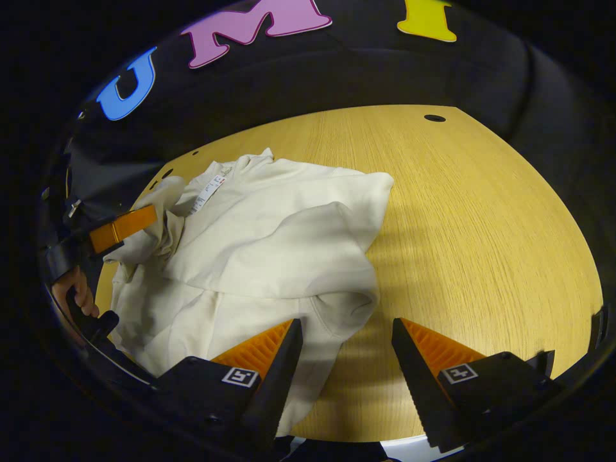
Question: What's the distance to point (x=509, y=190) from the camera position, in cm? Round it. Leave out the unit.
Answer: 20

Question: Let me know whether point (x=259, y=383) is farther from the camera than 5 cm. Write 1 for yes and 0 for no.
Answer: 1

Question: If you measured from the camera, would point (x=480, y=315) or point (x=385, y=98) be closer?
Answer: point (x=480, y=315)

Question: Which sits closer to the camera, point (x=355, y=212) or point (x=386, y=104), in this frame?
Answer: point (x=355, y=212)

